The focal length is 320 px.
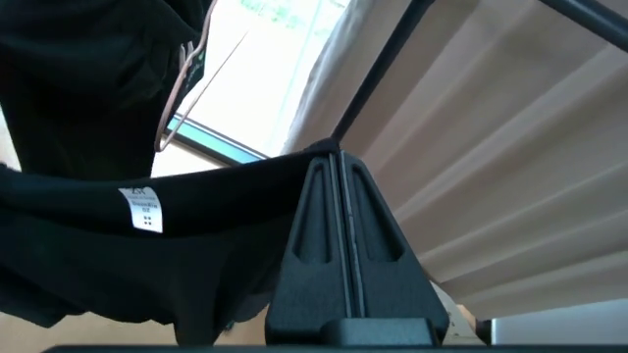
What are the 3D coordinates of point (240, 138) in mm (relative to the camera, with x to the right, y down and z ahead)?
(-307, -154, 1369)

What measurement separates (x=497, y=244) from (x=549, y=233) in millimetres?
140

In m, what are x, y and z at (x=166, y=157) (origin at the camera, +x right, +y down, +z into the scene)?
(-0.572, -0.067, 1.238)

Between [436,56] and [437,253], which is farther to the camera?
[437,253]

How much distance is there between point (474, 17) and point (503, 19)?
4.2cm

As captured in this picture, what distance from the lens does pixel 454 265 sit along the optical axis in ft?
3.52

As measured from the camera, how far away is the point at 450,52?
548 mm

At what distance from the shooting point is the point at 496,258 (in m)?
0.96

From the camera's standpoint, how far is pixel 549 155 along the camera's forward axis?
62.7cm

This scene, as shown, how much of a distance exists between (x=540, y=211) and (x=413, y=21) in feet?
2.15

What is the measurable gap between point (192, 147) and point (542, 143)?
115.7 centimetres

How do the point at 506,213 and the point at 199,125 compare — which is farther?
the point at 199,125

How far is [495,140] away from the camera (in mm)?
653

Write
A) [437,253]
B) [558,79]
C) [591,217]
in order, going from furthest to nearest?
[437,253] > [591,217] > [558,79]

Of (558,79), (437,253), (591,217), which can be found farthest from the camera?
(437,253)

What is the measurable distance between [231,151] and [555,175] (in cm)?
107.3

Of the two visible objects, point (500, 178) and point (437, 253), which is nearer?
point (500, 178)

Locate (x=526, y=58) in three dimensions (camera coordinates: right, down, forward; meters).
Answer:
(0.348, -0.189, 0.510)

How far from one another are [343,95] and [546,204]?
0.53 m

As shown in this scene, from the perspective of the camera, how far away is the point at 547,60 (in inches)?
19.71

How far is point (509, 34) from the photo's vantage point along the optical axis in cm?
49.3

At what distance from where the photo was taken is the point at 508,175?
705 mm

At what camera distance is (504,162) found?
68.4 cm
